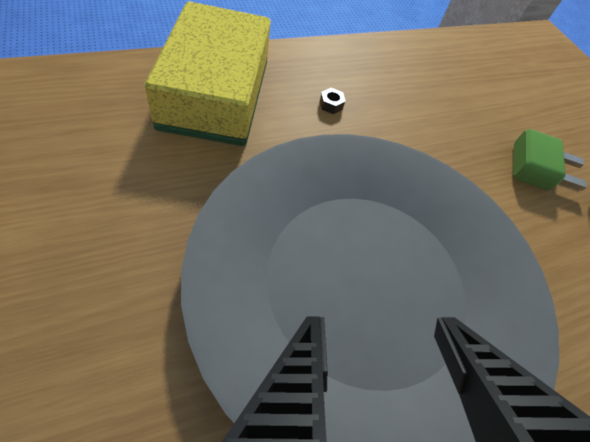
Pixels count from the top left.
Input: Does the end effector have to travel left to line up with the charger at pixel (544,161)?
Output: No.
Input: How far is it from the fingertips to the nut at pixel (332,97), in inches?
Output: 7
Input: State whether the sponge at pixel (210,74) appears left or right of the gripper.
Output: left
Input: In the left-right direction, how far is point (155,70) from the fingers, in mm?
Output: left by 117
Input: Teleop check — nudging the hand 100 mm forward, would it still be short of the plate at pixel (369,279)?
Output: No.
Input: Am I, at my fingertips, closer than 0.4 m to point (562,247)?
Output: Yes.
